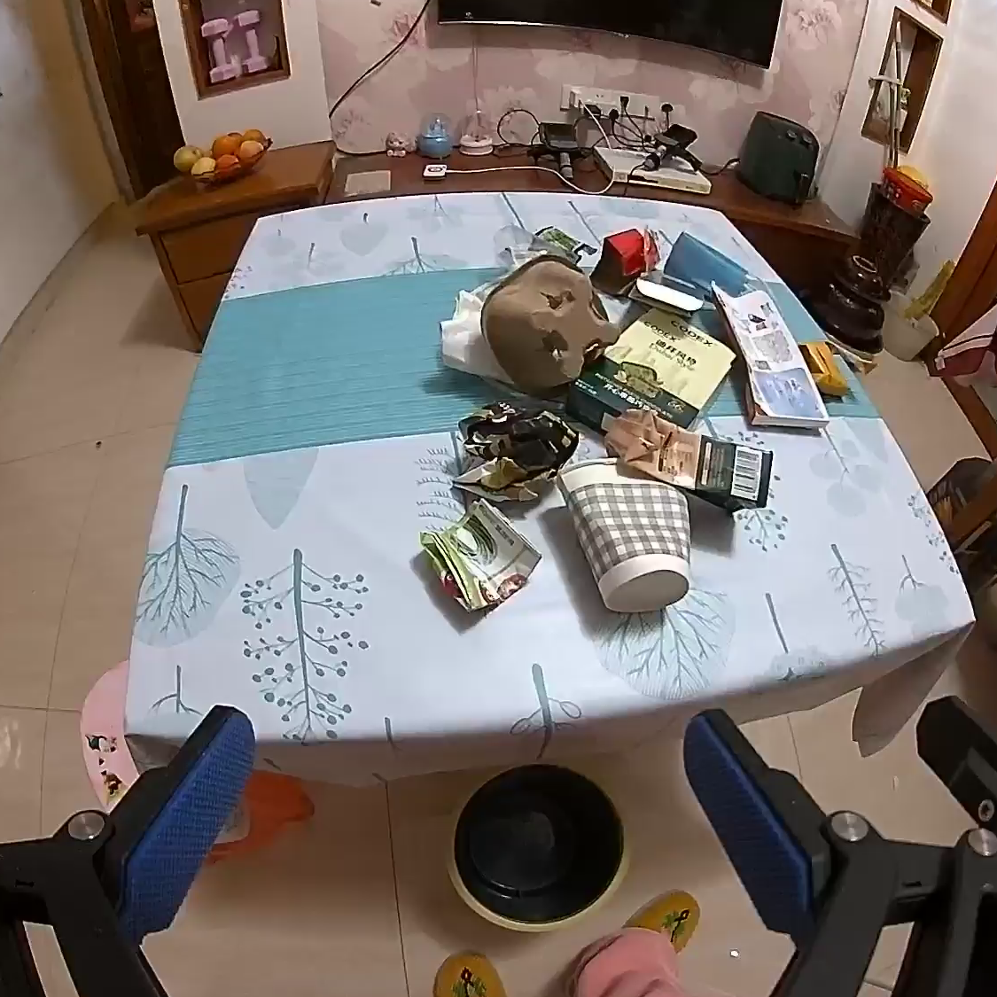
1. To look directly at the blue box @ (708, 260), should a person facing the camera head-on turn right or left?
left
2. Dragging the torn dark box @ (698, 461) to the right in the image: away from the centre or toward the centre?
away from the centre
3. To centre the blue box @ (708, 260) by extending the frame, which side should I extend, left or right?
right
4. Would the leaflet @ (773, 348) need a longer hook than the grey checked paper cup @ (629, 541) to pull it in to the camera?
yes
5. In a horizontally flipped print of this photo, which half, left or right, should you tell a friend to check for the part of the torn dark box @ (698, 461)?
left
